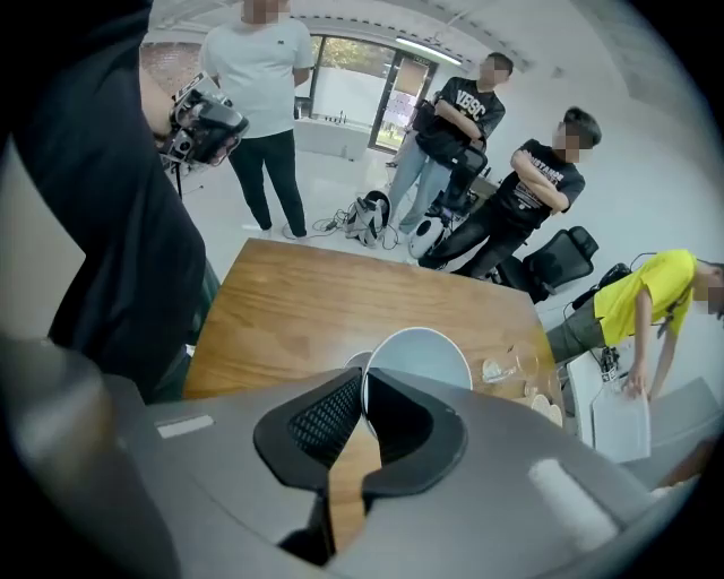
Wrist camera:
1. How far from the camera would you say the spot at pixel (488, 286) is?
roughly 475 millimetres
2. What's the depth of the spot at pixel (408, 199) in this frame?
roughly 2272 millimetres
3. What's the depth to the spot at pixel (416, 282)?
roughly 400 millimetres
